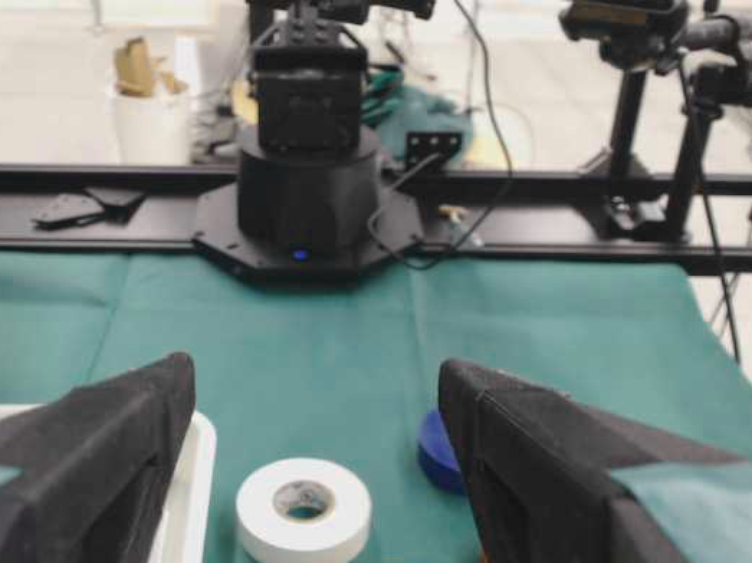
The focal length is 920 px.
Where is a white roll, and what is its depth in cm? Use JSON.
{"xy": [317, 542], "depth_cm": 49.8}
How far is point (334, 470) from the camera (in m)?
0.55
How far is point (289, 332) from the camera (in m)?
0.73
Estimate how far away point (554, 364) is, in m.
0.69
